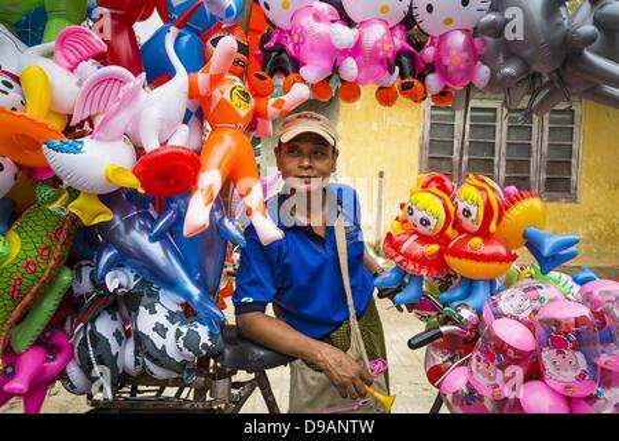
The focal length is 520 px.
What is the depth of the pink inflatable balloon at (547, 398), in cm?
135.2
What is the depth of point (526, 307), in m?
1.46
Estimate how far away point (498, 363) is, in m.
1.40
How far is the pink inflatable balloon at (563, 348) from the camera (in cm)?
132.0
